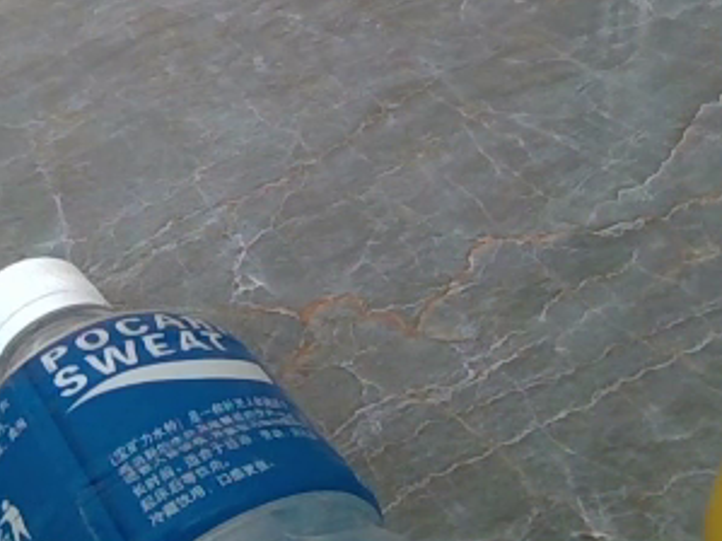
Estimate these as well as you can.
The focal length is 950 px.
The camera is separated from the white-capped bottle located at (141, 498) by 137 millimetres.
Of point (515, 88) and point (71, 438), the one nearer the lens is point (71, 438).
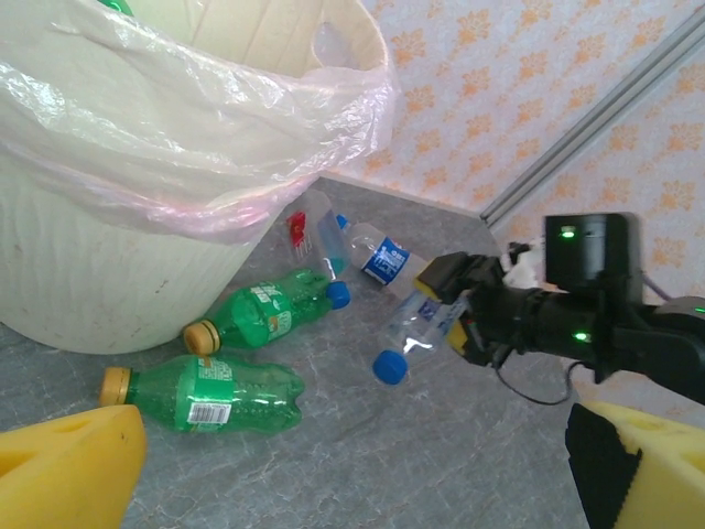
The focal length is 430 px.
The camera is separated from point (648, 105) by 741 millimetres.
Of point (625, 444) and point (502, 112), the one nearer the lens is point (625, 444).
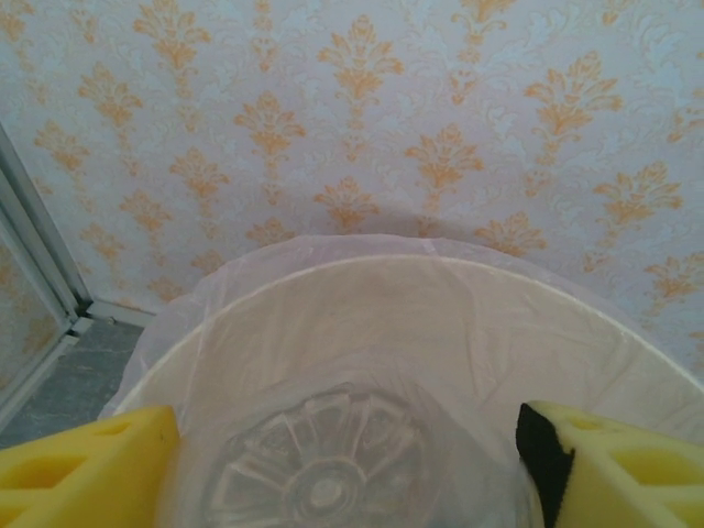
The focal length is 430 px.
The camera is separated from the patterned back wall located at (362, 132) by 333 millimetres.
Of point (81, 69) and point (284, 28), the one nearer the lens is point (284, 28).
